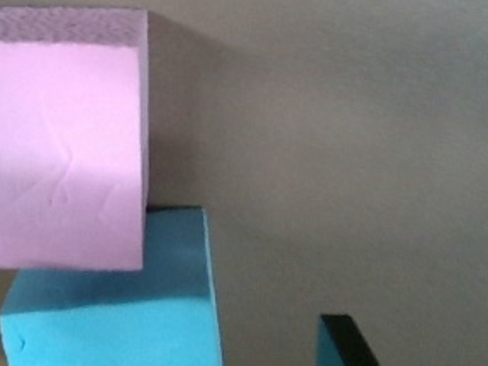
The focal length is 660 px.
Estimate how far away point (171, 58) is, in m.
0.224
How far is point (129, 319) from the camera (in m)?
0.183
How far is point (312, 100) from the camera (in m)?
0.227
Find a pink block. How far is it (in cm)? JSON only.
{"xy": [27, 95], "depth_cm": 16.7}
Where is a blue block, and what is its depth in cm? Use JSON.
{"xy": [114, 353], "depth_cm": 18.6}
